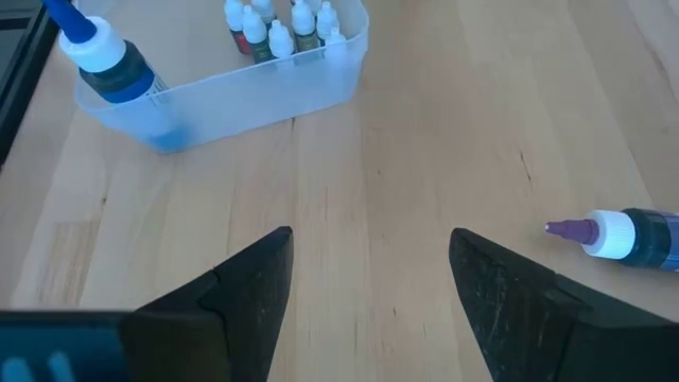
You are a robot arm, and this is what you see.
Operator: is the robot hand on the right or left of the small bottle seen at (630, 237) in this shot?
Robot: left
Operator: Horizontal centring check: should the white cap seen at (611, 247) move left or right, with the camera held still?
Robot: left
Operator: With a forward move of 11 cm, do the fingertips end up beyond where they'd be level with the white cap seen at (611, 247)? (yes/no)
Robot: Yes
